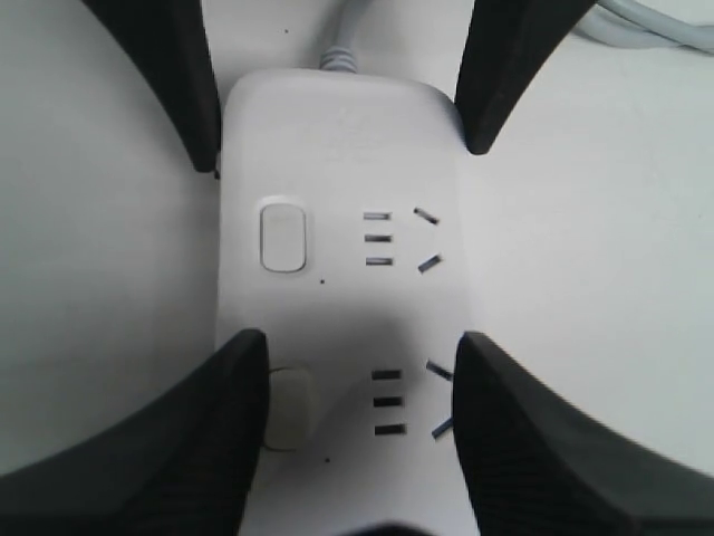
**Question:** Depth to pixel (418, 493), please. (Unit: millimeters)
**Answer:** 135 millimeters

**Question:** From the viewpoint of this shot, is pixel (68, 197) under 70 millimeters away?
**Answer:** No

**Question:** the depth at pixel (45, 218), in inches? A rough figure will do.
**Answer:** 6 inches

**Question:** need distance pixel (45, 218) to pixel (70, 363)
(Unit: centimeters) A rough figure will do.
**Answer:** 4 centimeters

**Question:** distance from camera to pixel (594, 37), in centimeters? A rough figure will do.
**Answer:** 22 centimeters

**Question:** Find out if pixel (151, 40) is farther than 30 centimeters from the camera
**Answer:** No

